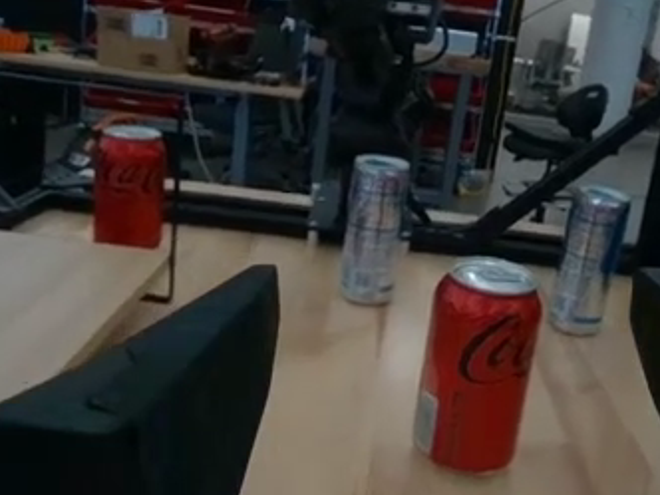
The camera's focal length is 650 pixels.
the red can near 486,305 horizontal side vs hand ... right
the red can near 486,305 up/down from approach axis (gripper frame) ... down by 12.8cm
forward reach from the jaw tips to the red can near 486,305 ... 22.2cm
